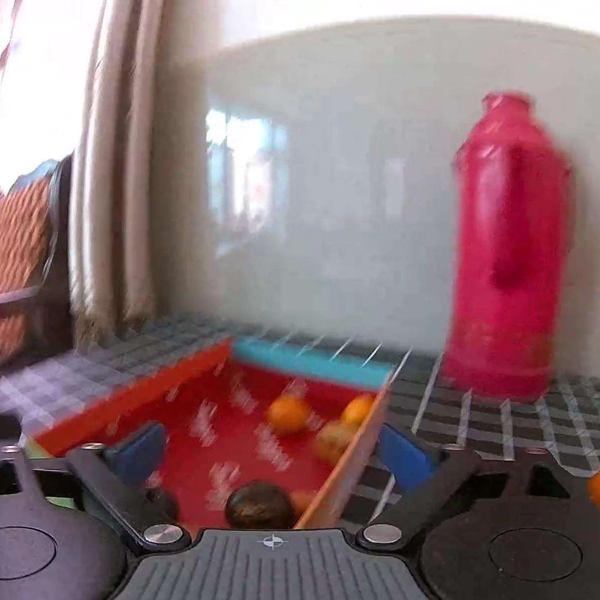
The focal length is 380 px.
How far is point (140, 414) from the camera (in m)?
0.275
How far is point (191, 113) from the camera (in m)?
0.652
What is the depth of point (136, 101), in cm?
59.2
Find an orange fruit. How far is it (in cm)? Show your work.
Position in the image: (288, 413)
Edges: (267, 415), (309, 415)
Apparent size = 309 - 267 = 42 px
Physical size ≈ 3.6 cm
Distance from the camera = focal length * physical size / apparent size = 380 * 3.6 / 42 = 32.6 cm
